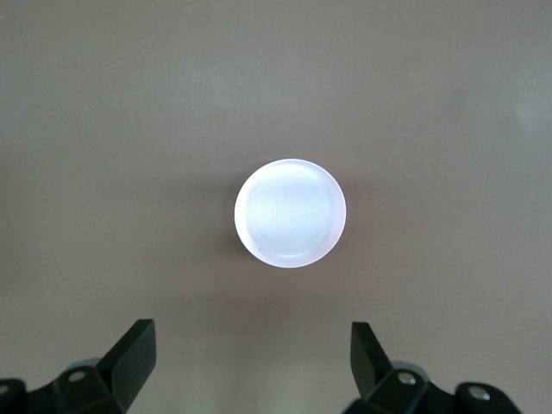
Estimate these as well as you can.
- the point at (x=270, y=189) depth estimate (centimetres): 55
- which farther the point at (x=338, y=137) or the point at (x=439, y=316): point at (x=439, y=316)
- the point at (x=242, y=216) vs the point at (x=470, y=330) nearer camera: point at (x=242, y=216)
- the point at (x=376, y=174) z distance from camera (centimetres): 57
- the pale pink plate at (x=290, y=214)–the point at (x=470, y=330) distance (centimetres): 43
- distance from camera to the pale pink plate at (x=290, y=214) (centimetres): 57
